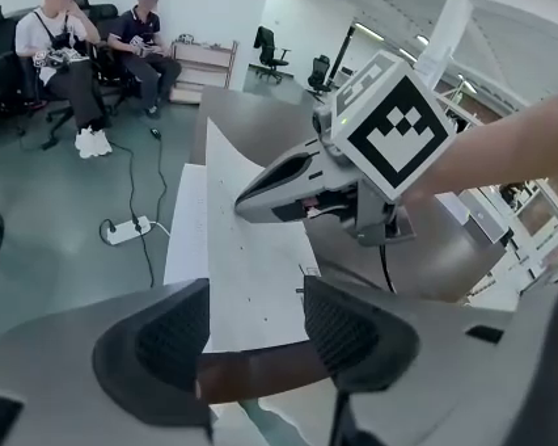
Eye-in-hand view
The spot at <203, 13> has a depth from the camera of 1.30 meters.
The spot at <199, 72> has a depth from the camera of 1.81 meters.
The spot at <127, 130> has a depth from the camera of 1.35 meters.
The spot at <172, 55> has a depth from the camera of 1.52 meters.
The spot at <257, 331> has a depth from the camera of 0.20 meters.
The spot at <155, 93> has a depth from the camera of 1.38 meters.
